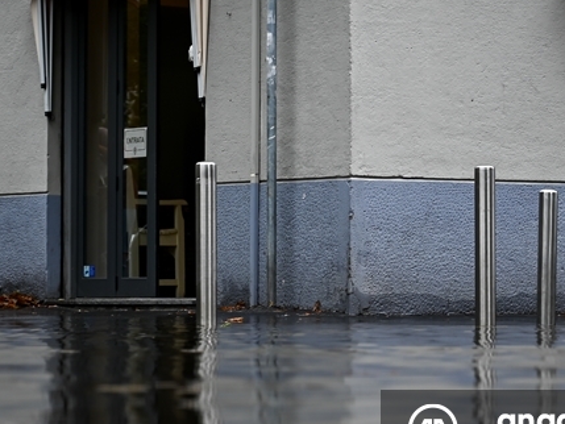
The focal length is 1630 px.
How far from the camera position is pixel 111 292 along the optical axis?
16.2 metres

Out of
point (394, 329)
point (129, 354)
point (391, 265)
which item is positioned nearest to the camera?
point (129, 354)

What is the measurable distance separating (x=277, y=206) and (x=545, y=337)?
5.14 m

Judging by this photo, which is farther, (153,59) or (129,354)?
(153,59)

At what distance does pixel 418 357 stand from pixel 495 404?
246cm

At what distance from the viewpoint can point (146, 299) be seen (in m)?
15.6

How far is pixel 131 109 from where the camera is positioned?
16243 millimetres

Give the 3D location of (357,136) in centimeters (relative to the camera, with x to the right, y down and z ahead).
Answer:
(63, -64, 1385)

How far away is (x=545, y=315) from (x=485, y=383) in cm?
371

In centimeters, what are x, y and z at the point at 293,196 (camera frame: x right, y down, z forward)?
(9, -13, 1428)

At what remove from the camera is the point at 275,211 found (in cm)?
1432

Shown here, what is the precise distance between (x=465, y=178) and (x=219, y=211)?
2.27 m

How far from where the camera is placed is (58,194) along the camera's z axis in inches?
643

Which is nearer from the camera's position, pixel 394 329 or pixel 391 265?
pixel 394 329

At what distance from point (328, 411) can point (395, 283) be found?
8546 mm

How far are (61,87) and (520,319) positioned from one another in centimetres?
565

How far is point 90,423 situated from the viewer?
16.4 feet

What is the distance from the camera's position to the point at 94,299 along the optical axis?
16.1 metres

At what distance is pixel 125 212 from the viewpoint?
16.3 m

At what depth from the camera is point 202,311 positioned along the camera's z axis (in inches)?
405

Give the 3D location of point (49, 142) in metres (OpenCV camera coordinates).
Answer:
(-2.30, -0.68, 16.18)

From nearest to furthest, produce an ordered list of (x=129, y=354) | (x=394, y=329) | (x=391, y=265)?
(x=129, y=354) → (x=394, y=329) → (x=391, y=265)
